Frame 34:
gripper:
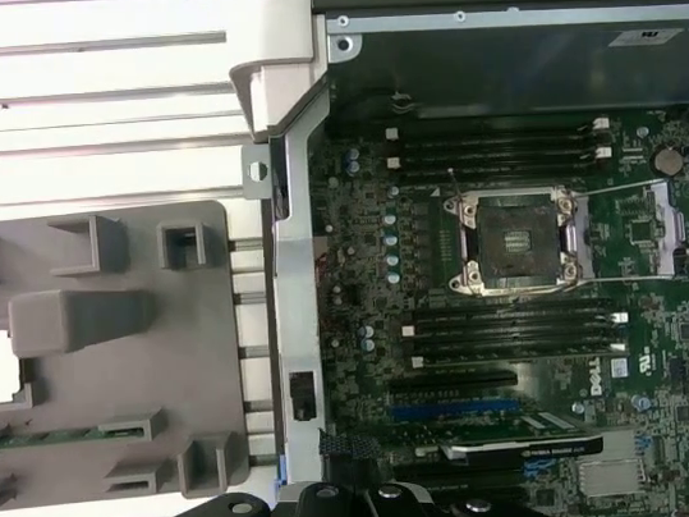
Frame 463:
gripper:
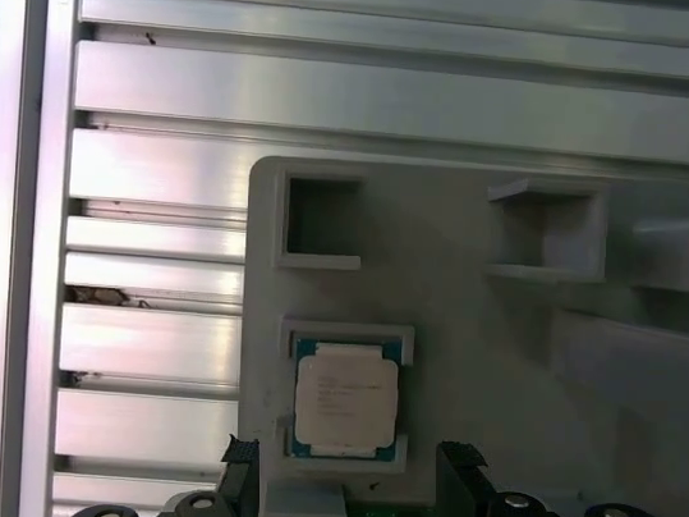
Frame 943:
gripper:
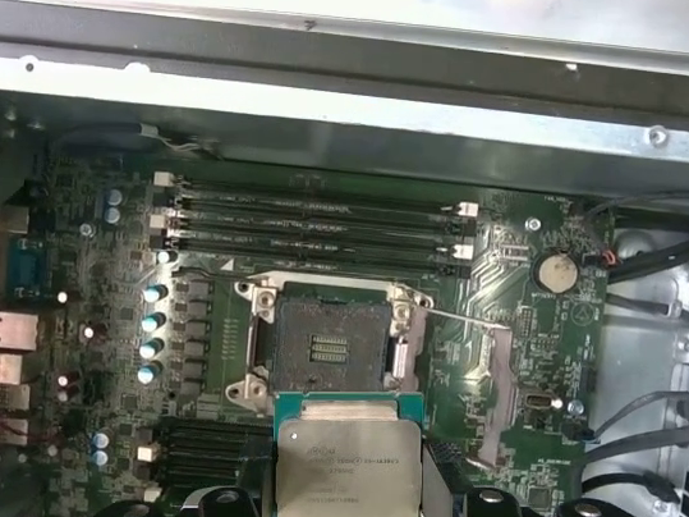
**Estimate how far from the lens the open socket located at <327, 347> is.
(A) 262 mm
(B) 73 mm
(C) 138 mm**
(A)

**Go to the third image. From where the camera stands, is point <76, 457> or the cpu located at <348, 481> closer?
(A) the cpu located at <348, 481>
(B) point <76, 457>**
(A)

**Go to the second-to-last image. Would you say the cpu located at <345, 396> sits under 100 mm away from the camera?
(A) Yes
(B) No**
(B)

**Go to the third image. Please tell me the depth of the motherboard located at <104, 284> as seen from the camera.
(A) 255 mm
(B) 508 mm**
(A)

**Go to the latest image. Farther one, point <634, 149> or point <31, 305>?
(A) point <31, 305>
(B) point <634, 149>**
(A)

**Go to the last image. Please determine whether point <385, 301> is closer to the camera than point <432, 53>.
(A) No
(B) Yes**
(A)

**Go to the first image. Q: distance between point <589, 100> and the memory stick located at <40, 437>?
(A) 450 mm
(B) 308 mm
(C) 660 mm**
(A)

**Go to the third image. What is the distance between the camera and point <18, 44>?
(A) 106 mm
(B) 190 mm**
(A)

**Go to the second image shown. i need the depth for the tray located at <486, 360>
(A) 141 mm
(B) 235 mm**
(B)

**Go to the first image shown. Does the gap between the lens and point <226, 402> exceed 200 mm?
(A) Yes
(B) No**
(A)

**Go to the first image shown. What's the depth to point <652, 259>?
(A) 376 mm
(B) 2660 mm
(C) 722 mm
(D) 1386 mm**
(A)

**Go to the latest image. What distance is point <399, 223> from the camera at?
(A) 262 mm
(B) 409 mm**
(A)

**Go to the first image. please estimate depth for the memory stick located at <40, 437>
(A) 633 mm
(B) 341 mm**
(B)

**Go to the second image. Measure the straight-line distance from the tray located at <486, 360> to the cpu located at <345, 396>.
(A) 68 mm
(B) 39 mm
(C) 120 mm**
(A)

